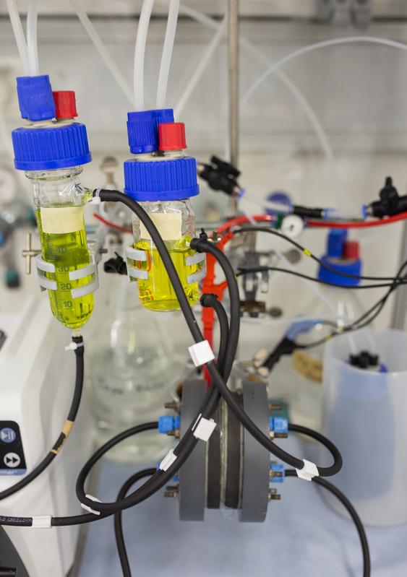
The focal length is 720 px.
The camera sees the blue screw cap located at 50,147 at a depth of 50 centimetres.
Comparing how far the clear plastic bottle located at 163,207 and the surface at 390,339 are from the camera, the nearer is the clear plastic bottle located at 163,207.
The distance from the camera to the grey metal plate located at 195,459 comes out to 55 centimetres.
